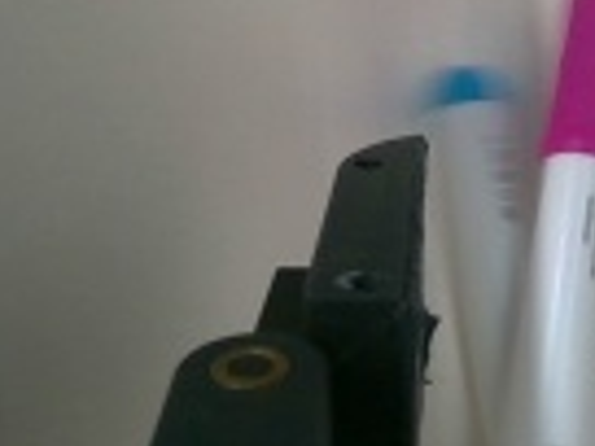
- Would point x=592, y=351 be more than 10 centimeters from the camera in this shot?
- yes
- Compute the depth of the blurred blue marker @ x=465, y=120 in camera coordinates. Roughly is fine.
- 18 centimeters
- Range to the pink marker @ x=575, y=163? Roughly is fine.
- 18 centimeters
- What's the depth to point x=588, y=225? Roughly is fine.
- 18 centimeters
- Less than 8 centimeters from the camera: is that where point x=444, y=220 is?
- no
